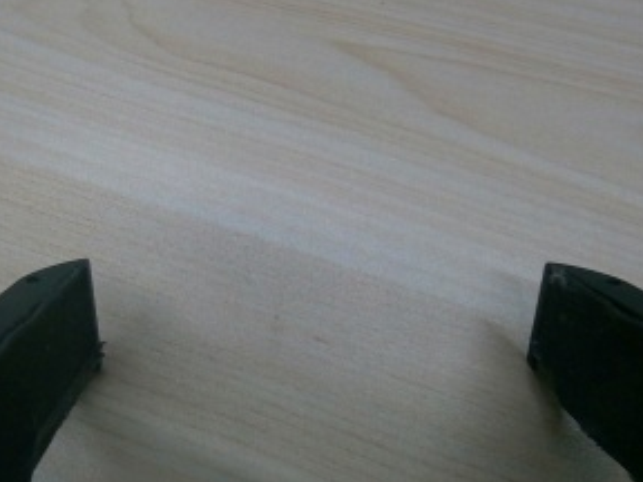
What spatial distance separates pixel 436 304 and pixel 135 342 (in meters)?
0.065

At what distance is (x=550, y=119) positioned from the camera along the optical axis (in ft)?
0.454

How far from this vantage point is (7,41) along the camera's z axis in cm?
13.6

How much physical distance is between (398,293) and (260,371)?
3.5cm

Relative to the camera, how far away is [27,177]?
4.50 inches

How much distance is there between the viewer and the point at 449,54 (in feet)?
0.484

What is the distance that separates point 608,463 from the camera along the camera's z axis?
9.7 centimetres

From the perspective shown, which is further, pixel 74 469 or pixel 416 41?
pixel 416 41

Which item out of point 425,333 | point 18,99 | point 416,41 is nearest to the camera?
point 425,333

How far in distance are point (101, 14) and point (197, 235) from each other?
86 mm

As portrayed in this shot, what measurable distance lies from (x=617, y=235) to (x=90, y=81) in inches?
5.58

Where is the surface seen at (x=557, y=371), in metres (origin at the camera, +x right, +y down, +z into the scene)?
(0.040, 0.022, 0.086)

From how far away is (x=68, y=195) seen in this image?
11.3 centimetres

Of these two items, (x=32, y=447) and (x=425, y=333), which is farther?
(x=425, y=333)

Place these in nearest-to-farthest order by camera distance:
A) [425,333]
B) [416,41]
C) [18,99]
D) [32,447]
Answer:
1. [32,447]
2. [425,333]
3. [18,99]
4. [416,41]

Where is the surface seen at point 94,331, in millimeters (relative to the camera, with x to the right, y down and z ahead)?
(-39, 16, 80)

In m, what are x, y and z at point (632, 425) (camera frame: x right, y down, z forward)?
(0.043, 0.026, 0.072)

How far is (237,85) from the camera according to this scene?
0.442ft

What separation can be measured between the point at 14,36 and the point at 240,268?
0.342 feet

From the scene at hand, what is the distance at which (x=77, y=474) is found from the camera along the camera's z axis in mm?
85

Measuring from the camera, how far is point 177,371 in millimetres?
96

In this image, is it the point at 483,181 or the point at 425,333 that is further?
the point at 483,181
